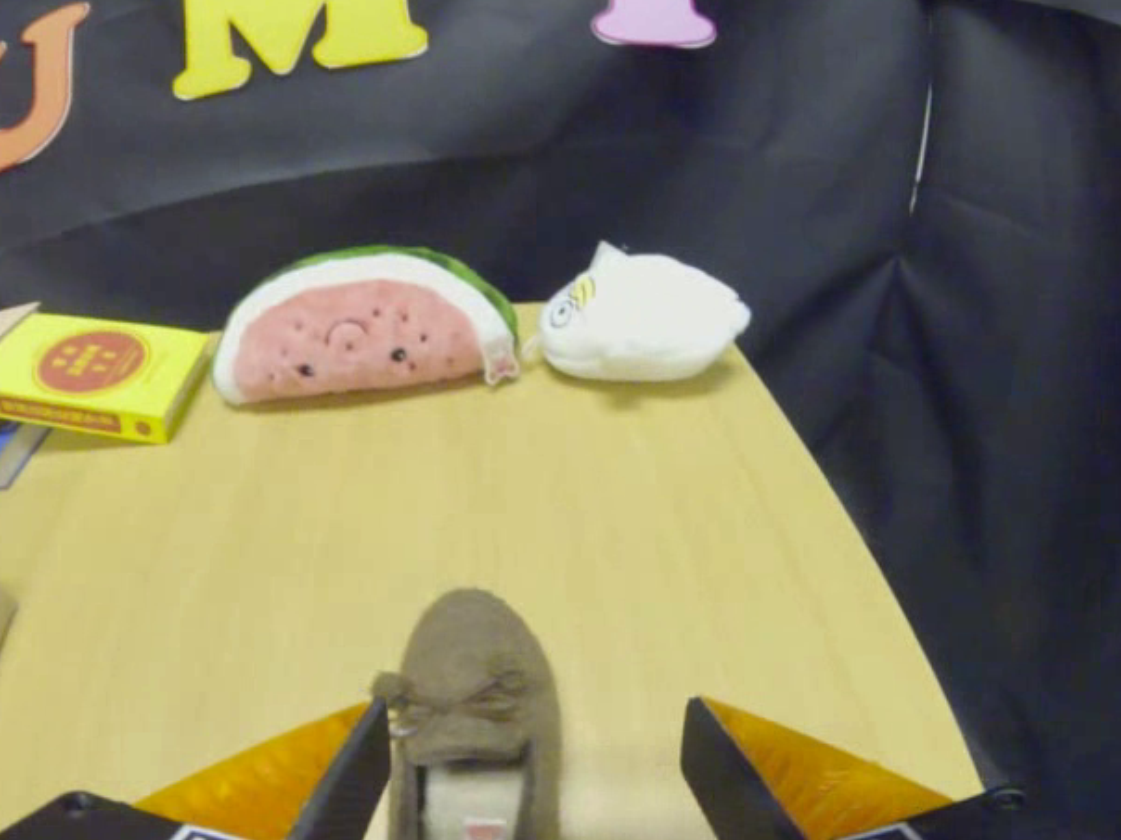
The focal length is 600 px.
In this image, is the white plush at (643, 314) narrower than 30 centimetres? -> yes
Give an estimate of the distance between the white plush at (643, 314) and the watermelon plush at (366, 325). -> 24.9 centimetres
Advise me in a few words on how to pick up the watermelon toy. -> Squeeze its soft body gently.
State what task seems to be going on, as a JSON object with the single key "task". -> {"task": "picking up or arranging soft toys on a table"}
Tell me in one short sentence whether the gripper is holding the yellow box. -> No, the yellow box is lying on the table away from the gripper.
